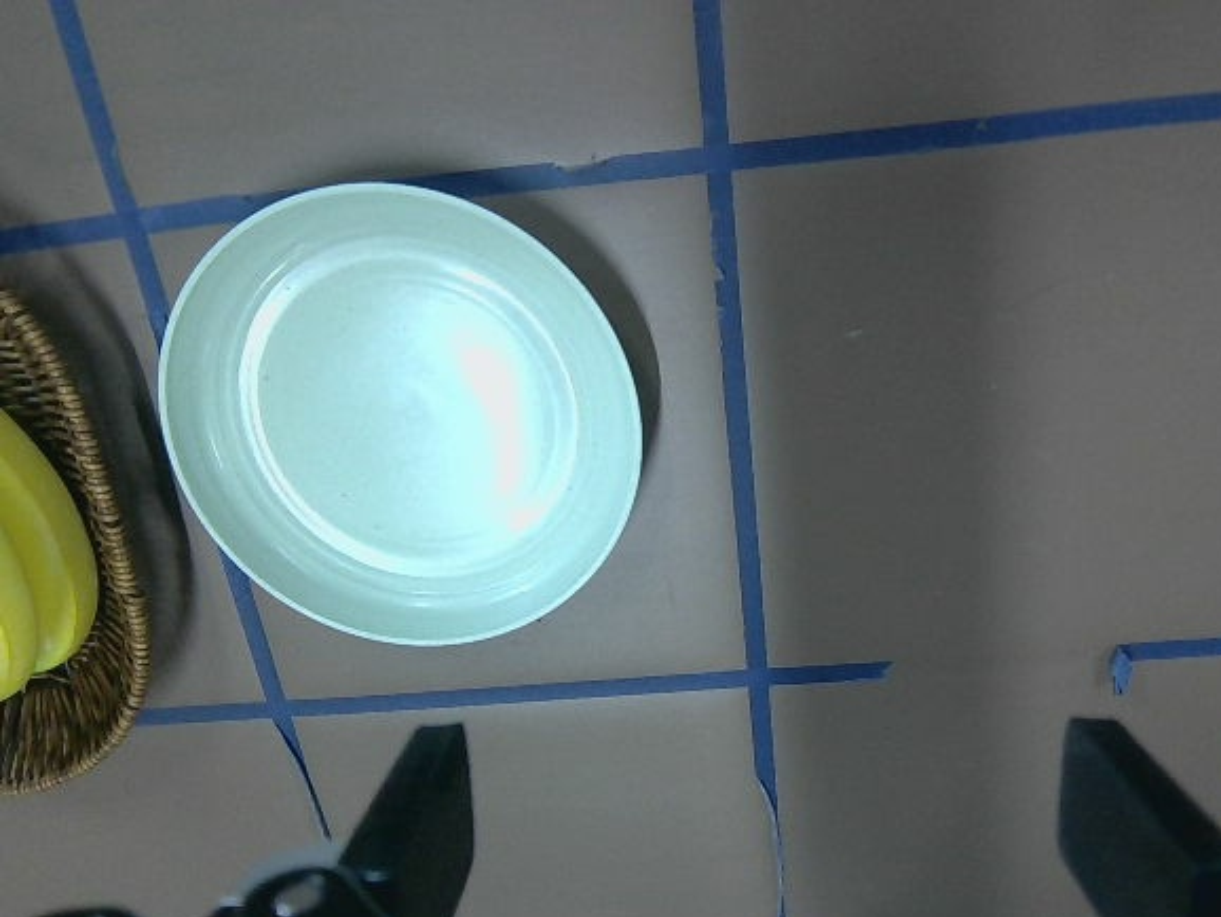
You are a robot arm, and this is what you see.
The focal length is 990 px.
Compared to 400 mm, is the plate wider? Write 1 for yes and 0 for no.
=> 0
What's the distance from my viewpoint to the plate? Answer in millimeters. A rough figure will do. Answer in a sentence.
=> The camera sees the plate at a depth of 414 mm.
